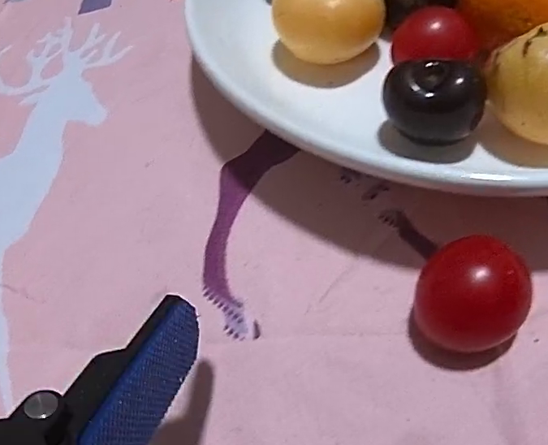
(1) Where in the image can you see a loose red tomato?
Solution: (472, 292)
